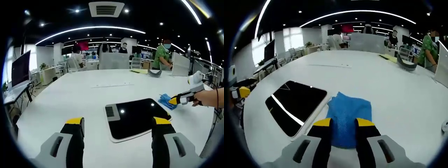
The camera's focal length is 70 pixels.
The range from the camera to the cloth at x=348, y=112 is twelve centimetres.
From the viewpoint of this photo, the point at x=305, y=85 is twenty-four centimetres away.
In this photo, of the point at x=323, y=57 and the point at x=332, y=104, the more distant one is the point at x=323, y=57.
From where the picture was taken, the point at x=334, y=127 is about ten centimetres away.
The actual distance between the point at x=305, y=85 and the cloth at x=348, y=112 is close to nineteen centimetres.
Seen from the camera, the point at x=349, y=108 lies at a depth of twelve centimetres.
Taking depth into account, the point at x=349, y=108 and the point at x=323, y=57 are fifty-seven centimetres apart.
The vector from the point at x=332, y=104 to the point at x=390, y=49 has a length of two hundred seventy-seven centimetres.
